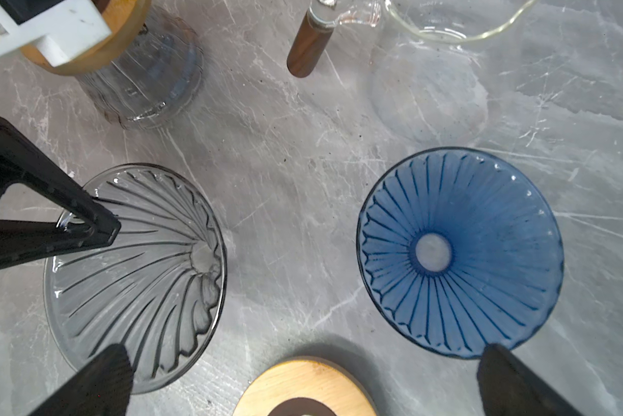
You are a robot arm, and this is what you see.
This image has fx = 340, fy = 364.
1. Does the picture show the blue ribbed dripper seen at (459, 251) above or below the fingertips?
Above.
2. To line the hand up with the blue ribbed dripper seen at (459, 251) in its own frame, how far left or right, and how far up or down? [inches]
3.9 inches to the right, 2.4 inches down.
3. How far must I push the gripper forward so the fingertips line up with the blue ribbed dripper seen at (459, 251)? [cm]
11.4 centimeters.
